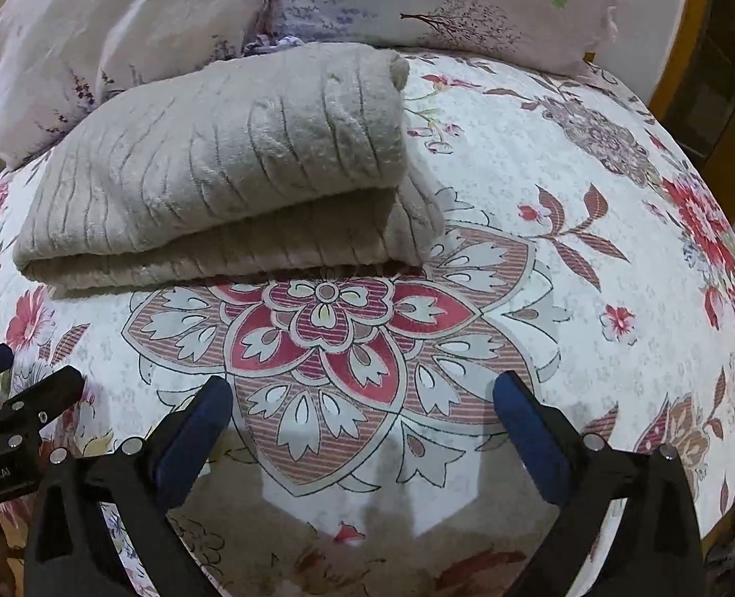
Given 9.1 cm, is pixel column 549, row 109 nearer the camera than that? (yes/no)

no

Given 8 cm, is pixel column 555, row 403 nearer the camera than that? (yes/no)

no

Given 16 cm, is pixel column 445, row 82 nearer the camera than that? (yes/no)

no

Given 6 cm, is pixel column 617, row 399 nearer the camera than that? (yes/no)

no

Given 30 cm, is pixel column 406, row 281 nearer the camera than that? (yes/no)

yes

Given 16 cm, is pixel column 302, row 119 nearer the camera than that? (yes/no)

yes

